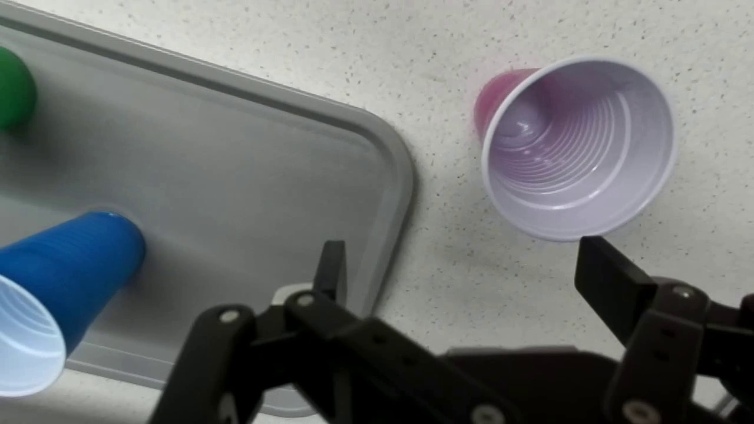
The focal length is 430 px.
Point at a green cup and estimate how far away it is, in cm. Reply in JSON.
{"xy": [16, 81], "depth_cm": 29.4}
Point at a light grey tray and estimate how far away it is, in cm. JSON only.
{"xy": [250, 169], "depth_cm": 33.2}
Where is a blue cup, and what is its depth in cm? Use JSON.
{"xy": [69, 265], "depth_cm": 27.2}
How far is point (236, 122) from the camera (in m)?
0.318
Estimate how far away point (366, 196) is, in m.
0.338
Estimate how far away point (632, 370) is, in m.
0.079
